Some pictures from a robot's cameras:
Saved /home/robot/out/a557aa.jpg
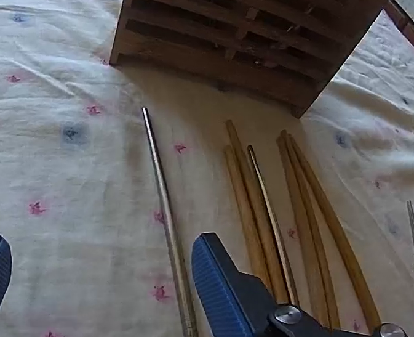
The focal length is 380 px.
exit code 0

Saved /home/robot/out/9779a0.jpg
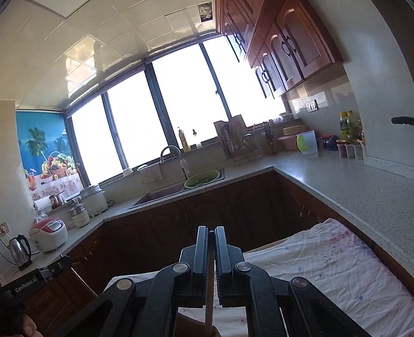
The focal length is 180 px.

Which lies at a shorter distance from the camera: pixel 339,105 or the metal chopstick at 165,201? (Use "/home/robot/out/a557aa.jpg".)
The metal chopstick at 165,201.

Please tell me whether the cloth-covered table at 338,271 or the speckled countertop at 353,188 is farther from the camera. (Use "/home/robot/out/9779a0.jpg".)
The speckled countertop.

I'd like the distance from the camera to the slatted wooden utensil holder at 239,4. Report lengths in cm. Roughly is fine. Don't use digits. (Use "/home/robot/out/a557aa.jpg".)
Twenty centimetres.

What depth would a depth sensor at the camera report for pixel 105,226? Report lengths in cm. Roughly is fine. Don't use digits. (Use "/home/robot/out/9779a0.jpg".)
One hundred thirty-five centimetres.

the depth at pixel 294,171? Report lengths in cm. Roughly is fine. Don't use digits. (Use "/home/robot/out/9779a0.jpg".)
Eighty-eight centimetres.

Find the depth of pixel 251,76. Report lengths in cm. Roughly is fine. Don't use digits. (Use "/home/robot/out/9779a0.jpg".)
One hundred seventy-seven centimetres.

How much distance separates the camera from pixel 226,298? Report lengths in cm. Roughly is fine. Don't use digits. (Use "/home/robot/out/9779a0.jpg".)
Six centimetres.

